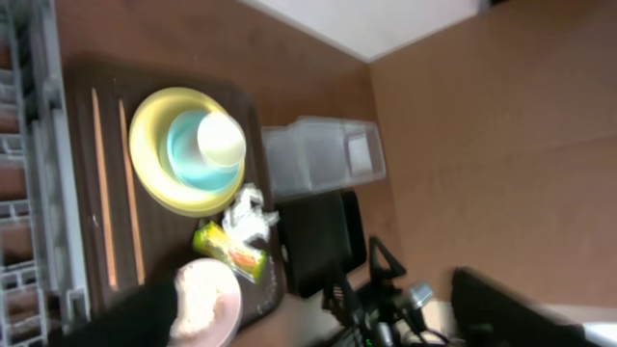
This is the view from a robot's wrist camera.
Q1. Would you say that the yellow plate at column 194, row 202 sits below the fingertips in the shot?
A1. no

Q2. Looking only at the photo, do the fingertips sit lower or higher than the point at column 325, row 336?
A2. higher

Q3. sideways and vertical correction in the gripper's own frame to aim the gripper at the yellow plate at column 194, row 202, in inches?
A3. left: 6.9 inches / down: 6.8 inches

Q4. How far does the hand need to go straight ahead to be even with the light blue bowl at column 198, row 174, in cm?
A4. about 32.5 centimeters

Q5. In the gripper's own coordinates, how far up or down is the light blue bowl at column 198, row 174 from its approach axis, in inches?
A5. down: 4.8 inches

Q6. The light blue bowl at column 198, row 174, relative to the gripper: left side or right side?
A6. left

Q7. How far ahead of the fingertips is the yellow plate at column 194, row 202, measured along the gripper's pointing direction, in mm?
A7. about 329 millimeters

